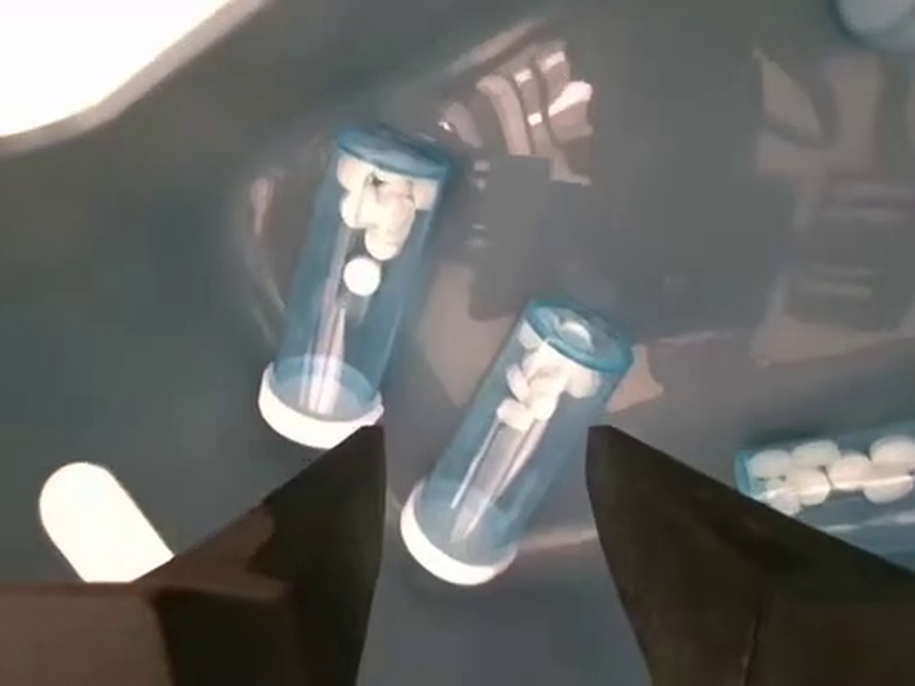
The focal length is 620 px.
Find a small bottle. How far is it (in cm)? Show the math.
Position in the image: (380, 191)
Edges: (307, 445), (401, 135)
Apparent size = √((401 - 307)² + (445 - 135)²) = 324 px
Actual size ≈ 6.7 cm
Distance = focal length · actual size / apparent size = 620 · 6.7 / 324 = 12.8 cm
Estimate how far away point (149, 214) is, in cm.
14.9
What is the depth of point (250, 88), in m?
0.13
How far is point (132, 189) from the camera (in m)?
0.15
